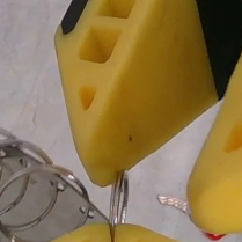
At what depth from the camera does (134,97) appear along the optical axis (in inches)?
4.29

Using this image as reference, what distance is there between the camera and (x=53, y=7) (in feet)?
1.483

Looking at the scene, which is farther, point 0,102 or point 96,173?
point 0,102

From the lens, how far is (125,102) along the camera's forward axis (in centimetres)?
10.7

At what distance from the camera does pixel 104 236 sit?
8.6cm

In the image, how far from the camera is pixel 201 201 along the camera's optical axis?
0.270ft

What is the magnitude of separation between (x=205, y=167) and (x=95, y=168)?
28mm

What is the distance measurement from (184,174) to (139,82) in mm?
330

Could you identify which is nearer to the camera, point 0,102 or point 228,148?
point 228,148

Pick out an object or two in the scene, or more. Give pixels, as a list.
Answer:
- keyring (7, 198)

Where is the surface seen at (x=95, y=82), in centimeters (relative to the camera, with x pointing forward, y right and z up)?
(10.4, -0.6, 0.9)

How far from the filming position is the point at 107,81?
0.103 m

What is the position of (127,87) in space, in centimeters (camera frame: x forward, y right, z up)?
(10.6, 0.2, 0.8)

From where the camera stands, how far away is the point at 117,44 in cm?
10.6

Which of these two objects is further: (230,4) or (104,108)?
(230,4)

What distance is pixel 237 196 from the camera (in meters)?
0.082

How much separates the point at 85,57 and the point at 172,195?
0.318 m

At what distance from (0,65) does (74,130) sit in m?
0.319
